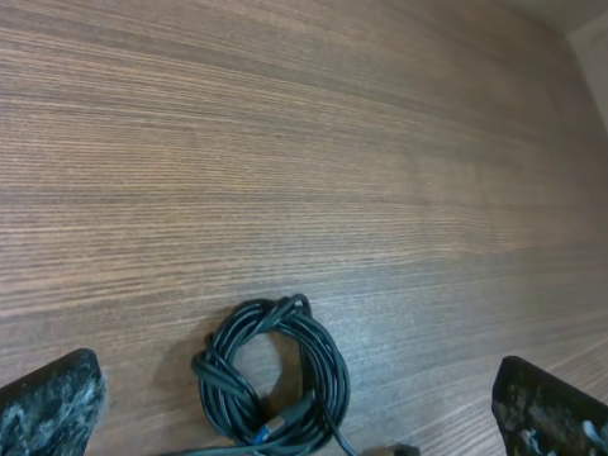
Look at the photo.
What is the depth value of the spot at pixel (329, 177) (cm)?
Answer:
31.3
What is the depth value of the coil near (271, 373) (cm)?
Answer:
24.0
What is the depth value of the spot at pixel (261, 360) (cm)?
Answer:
23.9
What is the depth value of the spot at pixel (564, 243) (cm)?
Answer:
49.9
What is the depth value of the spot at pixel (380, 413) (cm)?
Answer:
27.3
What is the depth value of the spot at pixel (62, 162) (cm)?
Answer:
21.1
